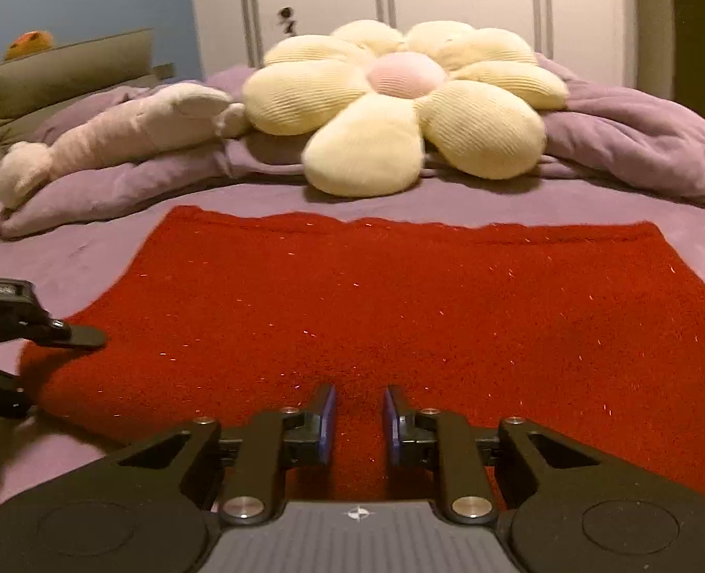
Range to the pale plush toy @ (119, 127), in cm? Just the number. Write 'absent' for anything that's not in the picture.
58.5
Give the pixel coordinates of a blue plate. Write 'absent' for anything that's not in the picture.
absent
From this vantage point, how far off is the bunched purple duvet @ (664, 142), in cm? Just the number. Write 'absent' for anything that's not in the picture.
40.4
